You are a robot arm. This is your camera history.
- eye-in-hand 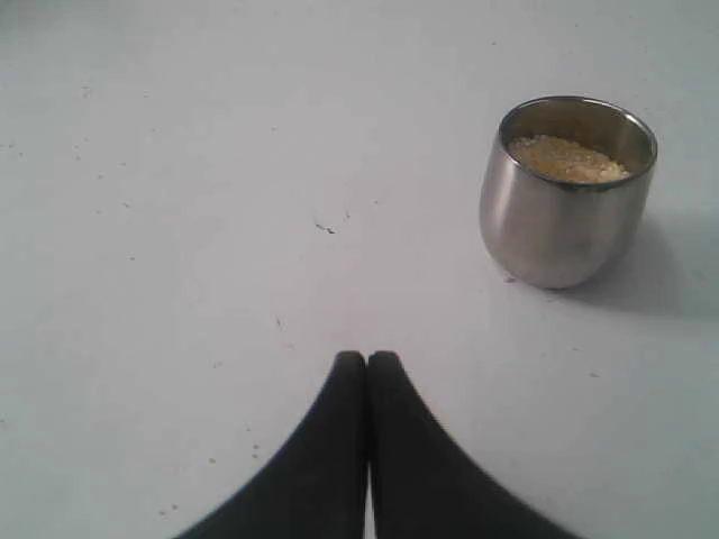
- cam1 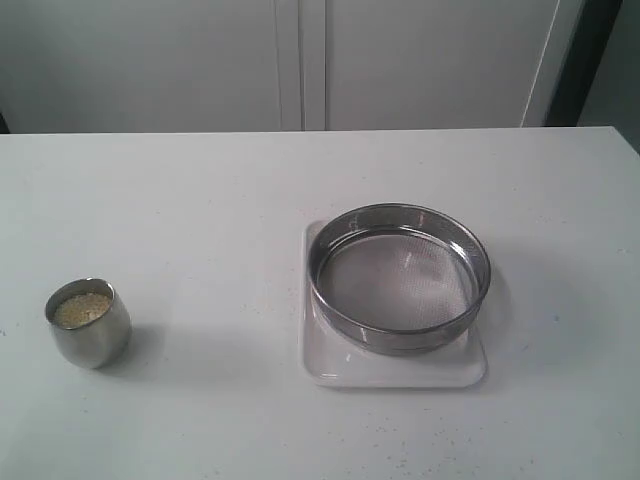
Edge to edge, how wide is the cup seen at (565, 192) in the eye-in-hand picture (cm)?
6.8 cm
